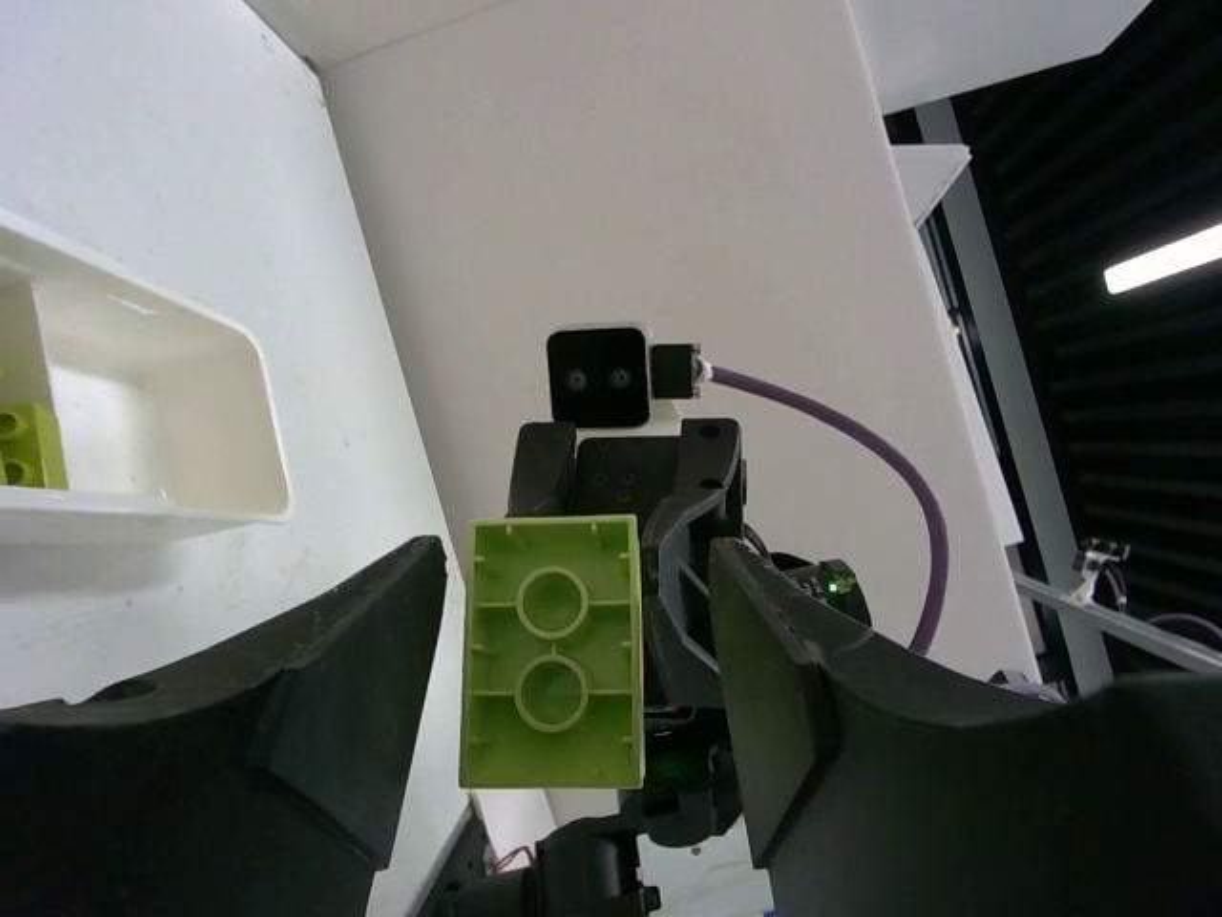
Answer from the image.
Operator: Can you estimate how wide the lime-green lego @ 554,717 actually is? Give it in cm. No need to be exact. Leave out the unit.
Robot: 3
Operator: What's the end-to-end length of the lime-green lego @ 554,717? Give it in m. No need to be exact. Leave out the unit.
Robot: 0.05
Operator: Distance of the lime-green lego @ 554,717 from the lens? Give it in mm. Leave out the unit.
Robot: 127
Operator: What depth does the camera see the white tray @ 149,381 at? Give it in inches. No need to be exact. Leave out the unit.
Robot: 14
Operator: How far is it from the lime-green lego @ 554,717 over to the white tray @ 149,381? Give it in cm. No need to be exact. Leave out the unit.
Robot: 33
